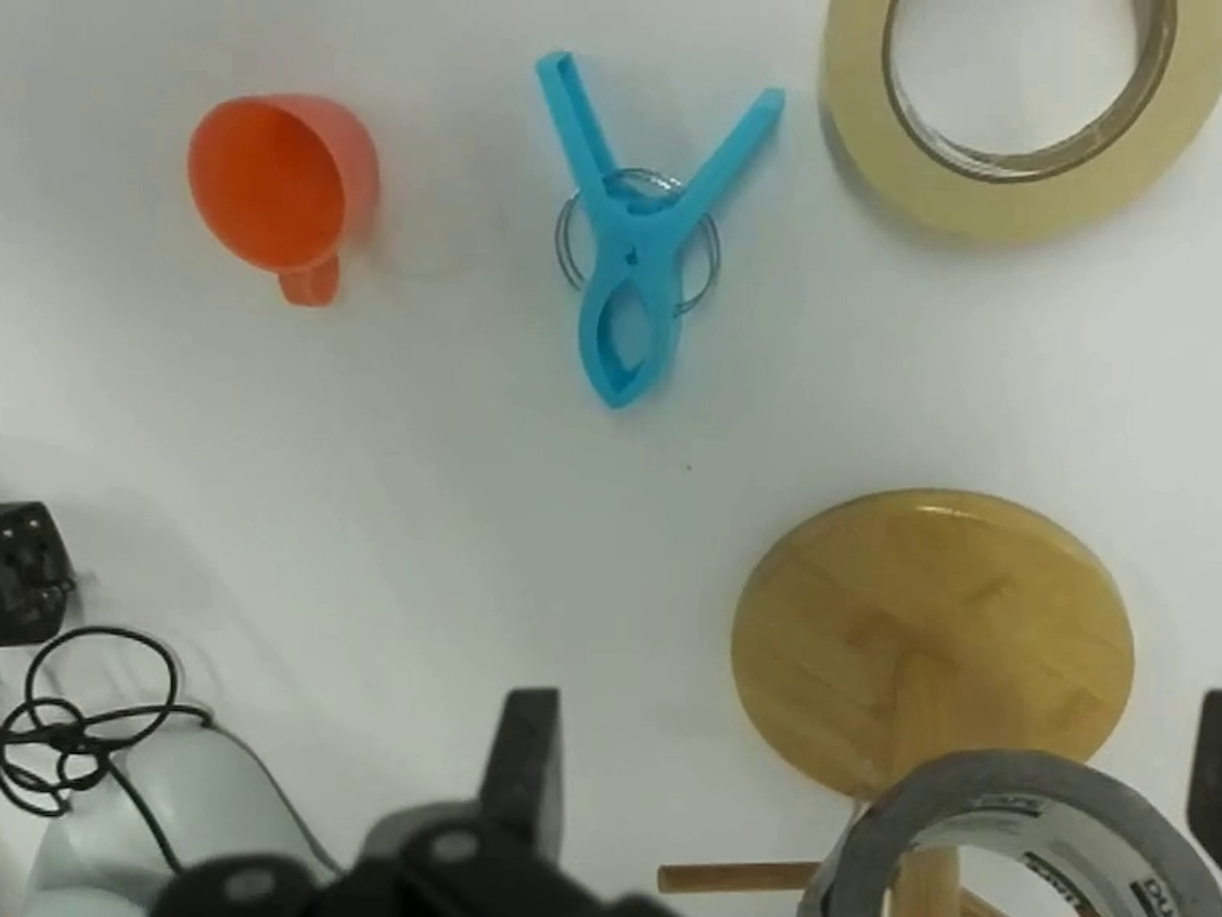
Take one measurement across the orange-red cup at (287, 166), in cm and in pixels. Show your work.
Actual size ≈ 6.1 cm
Opposite edges: (242, 258), (322, 98)
Size in pixels = √((322 − 242)² + (258 − 98)²) = 179 px
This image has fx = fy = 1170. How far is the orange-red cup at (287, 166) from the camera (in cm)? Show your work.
Depth = focal length × actual size ÷ size in pixels = 1170 × 6.1 ÷ 179 = 39.9 cm
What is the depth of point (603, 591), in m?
0.514
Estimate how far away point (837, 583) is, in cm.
46.4
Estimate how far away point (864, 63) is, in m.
0.355
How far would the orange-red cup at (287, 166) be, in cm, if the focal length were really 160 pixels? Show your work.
Depth = focal length × actual size ÷ size in pixels = 160 × 6.1 ÷ 179 = 5.5 cm
